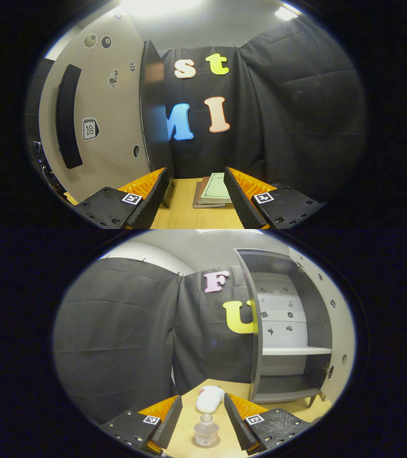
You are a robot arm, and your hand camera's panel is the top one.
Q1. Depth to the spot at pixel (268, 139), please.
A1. 691 mm

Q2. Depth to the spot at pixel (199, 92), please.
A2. 904 mm

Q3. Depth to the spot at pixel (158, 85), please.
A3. 580 mm

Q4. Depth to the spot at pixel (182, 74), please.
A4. 912 mm

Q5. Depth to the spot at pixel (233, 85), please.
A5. 934 mm

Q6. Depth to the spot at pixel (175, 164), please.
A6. 795 mm

